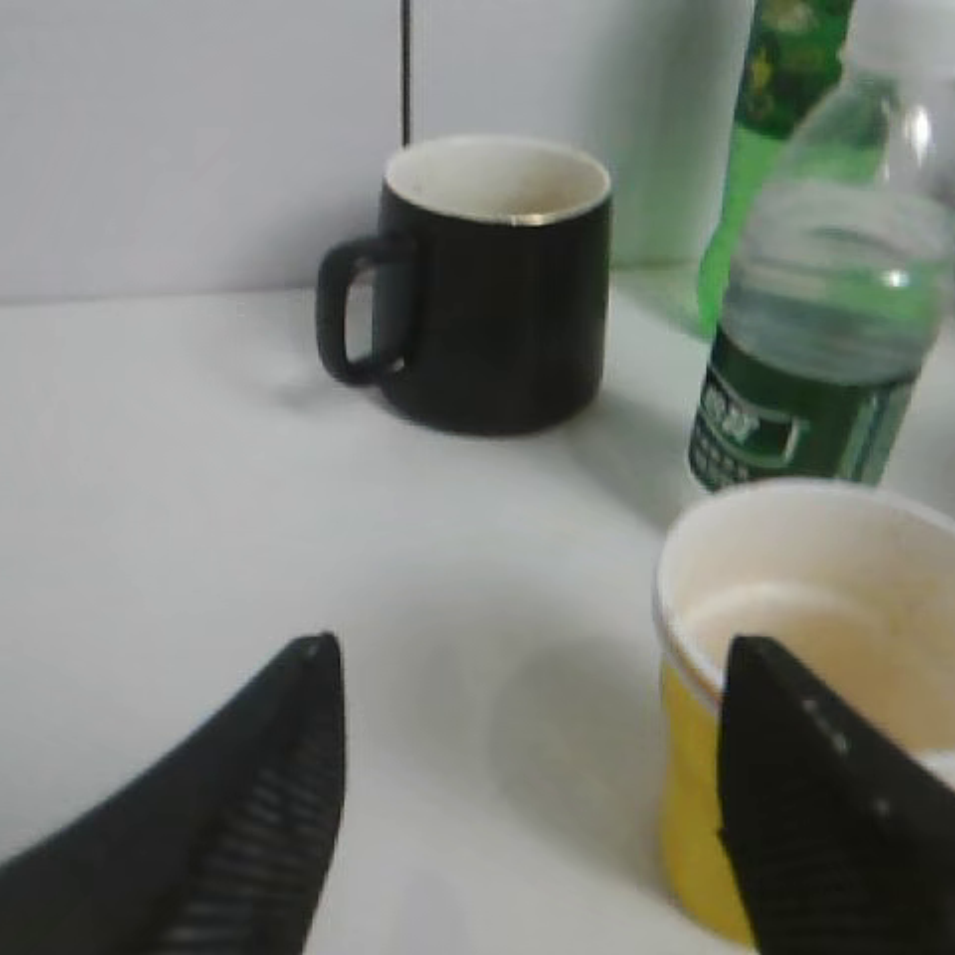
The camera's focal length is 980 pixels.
Prompt: Is the cup's pixel column index in the image lower than the bottle seen at [854, 237]'s? Return JSON.
Response: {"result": "yes"}

Prompt: Sweeping your gaze from the left side of the picture, which of the bottle seen at [854, 237] or the cup would you notice earlier? Return JSON.
Response: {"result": "the cup"}

